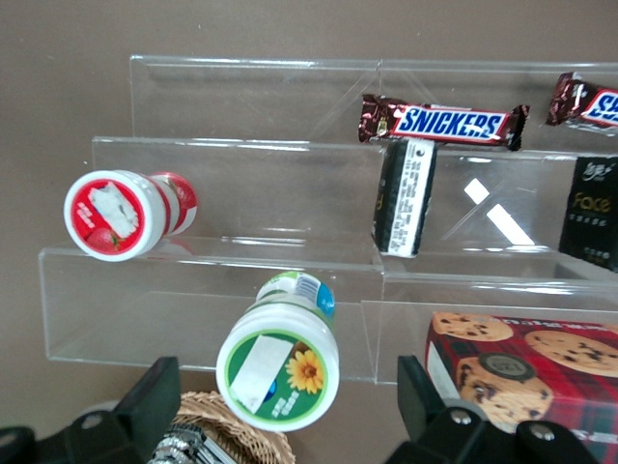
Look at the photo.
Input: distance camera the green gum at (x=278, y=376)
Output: about 16.0 cm
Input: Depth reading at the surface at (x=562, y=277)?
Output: about 28.4 cm
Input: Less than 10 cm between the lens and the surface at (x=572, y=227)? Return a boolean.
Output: false
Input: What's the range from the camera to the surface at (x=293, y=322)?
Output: about 15.9 cm
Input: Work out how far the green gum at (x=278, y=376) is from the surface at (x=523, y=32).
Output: about 37.5 cm
